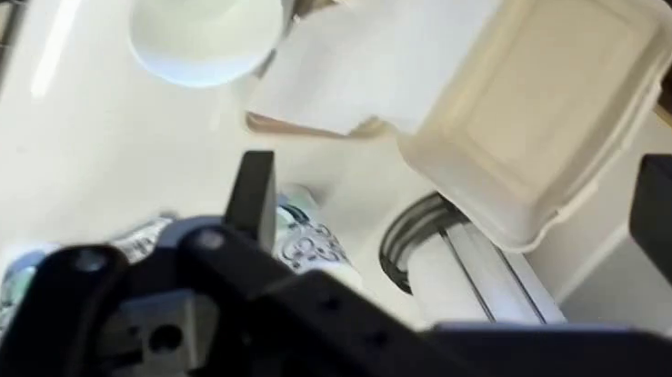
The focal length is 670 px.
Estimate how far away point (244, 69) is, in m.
0.41
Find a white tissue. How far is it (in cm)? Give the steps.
Location: (372, 53)
Edges: (318, 11), (442, 89)
Span in pixels = sqrt((442 - 318)**2 + (89 - 11)**2) = 146 px
Real span ~ 11.8 cm
Distance = focal length * real span / span in pixels = 670 * 11.8 / 146 = 54.2 cm
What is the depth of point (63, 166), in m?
0.55
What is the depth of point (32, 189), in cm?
55.8
